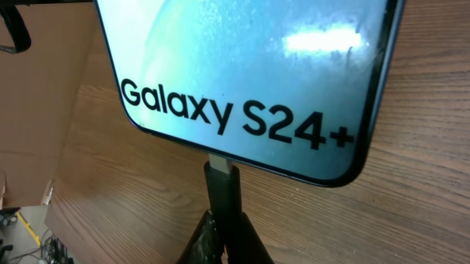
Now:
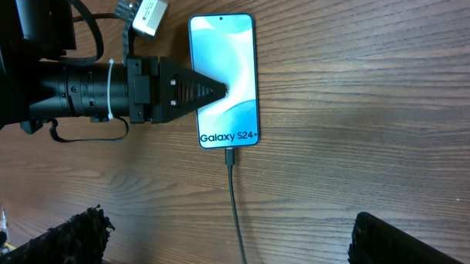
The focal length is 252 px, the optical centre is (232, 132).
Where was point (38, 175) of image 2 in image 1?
[101, 167]
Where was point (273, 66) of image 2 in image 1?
[397, 149]
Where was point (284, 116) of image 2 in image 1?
[396, 201]
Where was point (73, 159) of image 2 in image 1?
[142, 165]
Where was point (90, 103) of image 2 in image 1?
moved
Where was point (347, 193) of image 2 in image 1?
out of view
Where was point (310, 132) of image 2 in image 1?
[424, 228]
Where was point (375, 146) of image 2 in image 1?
out of view
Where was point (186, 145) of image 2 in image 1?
[271, 192]
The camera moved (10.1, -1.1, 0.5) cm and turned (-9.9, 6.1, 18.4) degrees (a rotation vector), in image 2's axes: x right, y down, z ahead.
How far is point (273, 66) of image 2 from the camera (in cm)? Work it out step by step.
In image 1: (397, 149)
Lens distortion: small
Corrected for the turn = (397, 149) rotated by (9.9, -6.1, -18.4) degrees = (355, 59)
Shift in x = 355 - 273 = 82 px
Pixels from centre = 355 - 232 = 123 px
Depth = (focal length * move right - pixels from centre * move ahead) / shift = (252 * 10.1 - 123 * 0.5) / 82 = (2545.2 - 61.5) / 82 = 2483.7 / 82 = 30.3 cm
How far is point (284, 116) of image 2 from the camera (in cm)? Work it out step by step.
In image 1: (396, 201)
Lens distortion: small
Corrected for the turn = (396, 201) rotated by (9.9, -6.1, -18.4) degrees = (364, 107)
Shift in x = 364 - 284 = 80 px
Pixels from centre = 364 - 232 = 132 px
Depth = (focal length * move right - pixels from centre * move ahead) / shift = (252 * 10.1 - 132 * 0.5) / 80 = (2545.2 - 66) / 80 = 2479.2 / 80 = 31.0 cm
